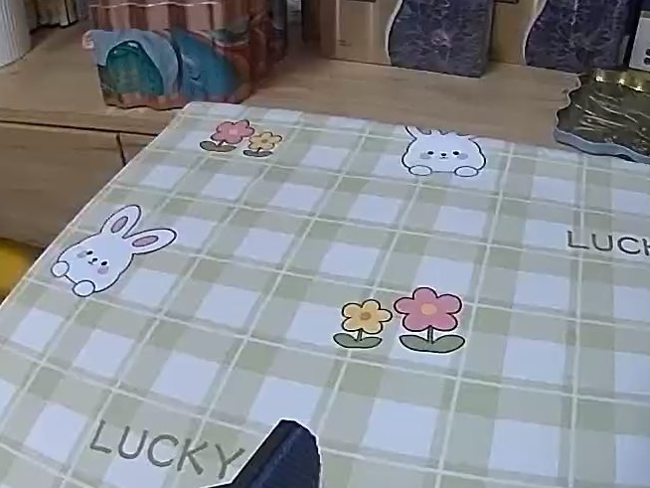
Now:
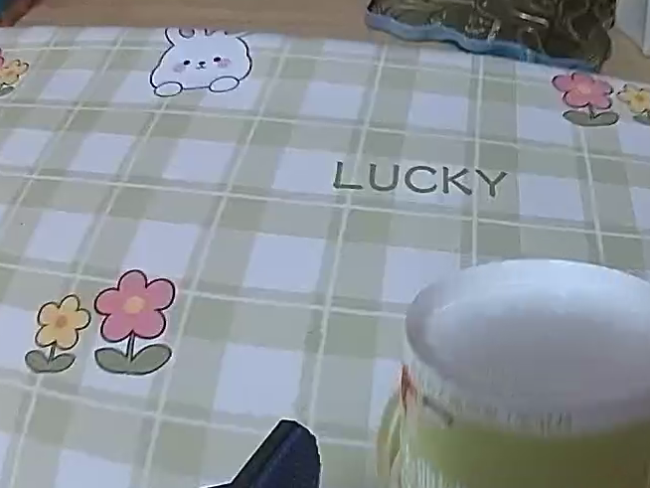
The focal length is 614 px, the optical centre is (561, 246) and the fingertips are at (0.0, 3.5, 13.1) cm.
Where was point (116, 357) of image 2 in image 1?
[418, 341]
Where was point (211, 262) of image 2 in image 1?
[486, 287]
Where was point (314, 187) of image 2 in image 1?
[554, 245]
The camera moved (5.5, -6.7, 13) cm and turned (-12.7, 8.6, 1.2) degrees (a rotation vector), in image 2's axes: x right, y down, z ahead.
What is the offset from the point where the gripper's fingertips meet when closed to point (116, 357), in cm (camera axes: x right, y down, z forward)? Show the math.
In image 1: (418, 341)
Lens distortion: too large to triangulate
Depth: about 20.9 cm
Right of the camera: about -19.1 cm
Down from the camera: about 4.7 cm
From the fingertips = (right, down, depth) - fingertips = (-19.1, 4.7, 20.9) - (0.0, 3.5, 13.1) = (-19.1, 1.2, 7.8) cm
Between the fingers? no
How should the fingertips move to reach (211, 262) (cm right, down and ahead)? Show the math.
In image 1: (486, 287)
Lens distortion: too large to triangulate
Depth: about 25.2 cm
Right of the camera: about -16.3 cm
Down from the camera: about 0.7 cm
From the fingertips = (right, down, depth) - fingertips = (-16.3, 0.7, 25.2) - (0.0, 3.5, 13.1) = (-16.3, -2.8, 12.1) cm
Between the fingers? no
